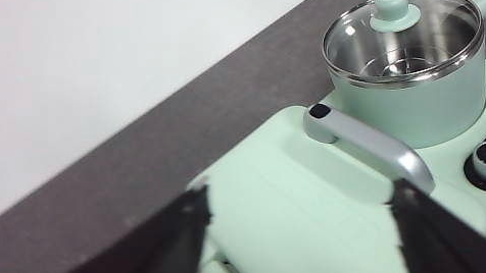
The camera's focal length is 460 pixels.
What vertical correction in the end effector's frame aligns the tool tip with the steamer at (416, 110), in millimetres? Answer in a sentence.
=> The up/down move of the end effector in its own frame that lines it up with the steamer at (416, 110) is 100 millimetres down.
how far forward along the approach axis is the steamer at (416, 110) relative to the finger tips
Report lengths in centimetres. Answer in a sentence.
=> The approach depth from the fingertips to the steamer at (416, 110) is about 28.3 centimetres.
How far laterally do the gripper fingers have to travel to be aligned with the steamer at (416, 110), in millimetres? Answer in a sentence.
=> The TCP must translate sideways to align with the steamer at (416, 110), by 104 millimetres right.
